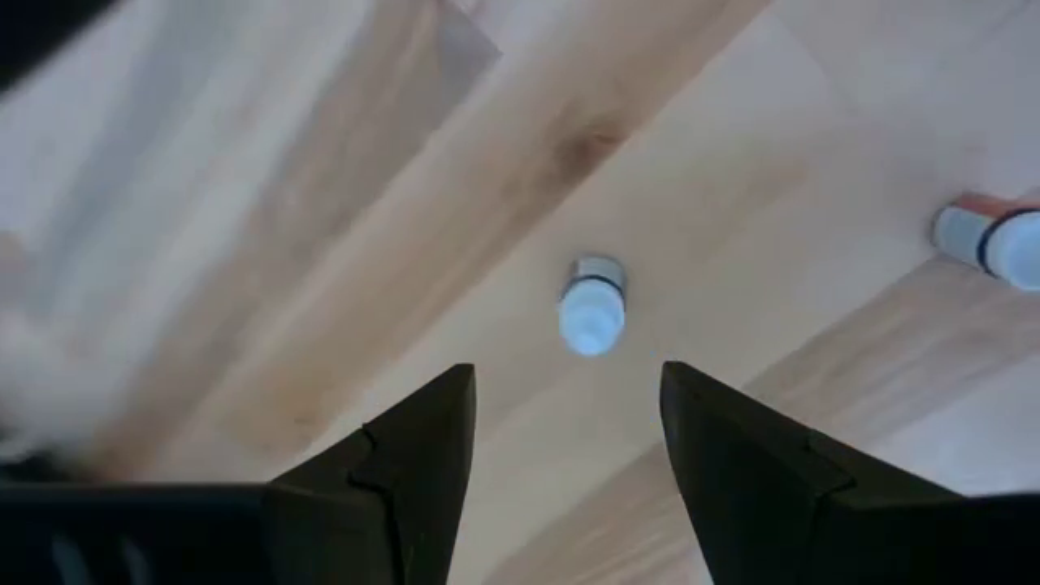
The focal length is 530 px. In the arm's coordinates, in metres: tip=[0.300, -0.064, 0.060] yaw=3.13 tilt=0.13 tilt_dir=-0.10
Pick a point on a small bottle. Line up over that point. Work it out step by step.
Small bottle: pixel (987, 226)
Spot straight below the gripper: (578, 329)
Gap right in the image ≈ 0.104 m
Gap up in the image ≈ 0.027 m
Image right, in the arm's axes = (cos(yaw), sin(yaw)) = (cos(3.13), sin(3.13)) = (-1.000, 0.012)
Image up, in the arm's axes = (-sin(yaw), cos(yaw)) = (-0.012, -1.000)
Move = gap right × image right + gap up × image up = 0.104 × (-1.000, 0.012) + 0.027 × (-0.012, -1.000) = (-0.104, -0.026) m
New position = tip + move = (0.300, -0.064) + (-0.104, -0.026) = (0.196, -0.090) m
Distance to move = √((-0.104)² + (-0.026)²) = 0.107 m
Lined up already (within 0.02 m)? 0.107 ≥ 0.02, so no
